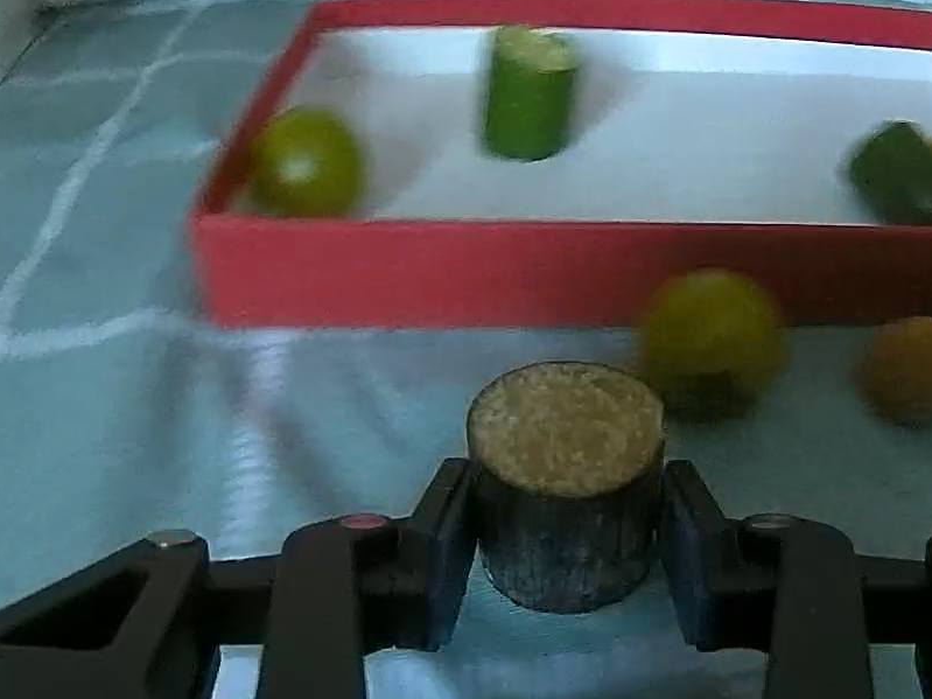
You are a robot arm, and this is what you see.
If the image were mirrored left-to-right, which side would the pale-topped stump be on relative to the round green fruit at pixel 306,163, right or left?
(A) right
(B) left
B

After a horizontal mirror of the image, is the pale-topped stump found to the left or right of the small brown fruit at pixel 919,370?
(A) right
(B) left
A

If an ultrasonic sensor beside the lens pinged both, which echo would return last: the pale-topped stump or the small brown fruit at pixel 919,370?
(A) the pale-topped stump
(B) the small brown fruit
B

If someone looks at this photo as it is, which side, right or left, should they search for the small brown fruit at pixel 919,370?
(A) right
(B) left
A

